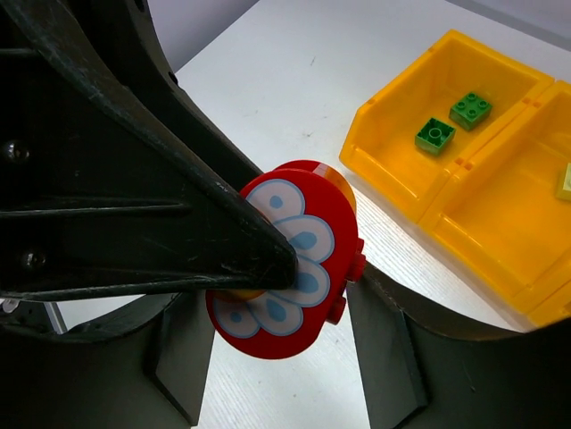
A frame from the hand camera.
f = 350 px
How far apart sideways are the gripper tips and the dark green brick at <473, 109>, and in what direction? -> right 21.3cm
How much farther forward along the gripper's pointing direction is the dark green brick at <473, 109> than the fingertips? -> 26.5cm
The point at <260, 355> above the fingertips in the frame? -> no
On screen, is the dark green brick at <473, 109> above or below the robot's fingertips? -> above
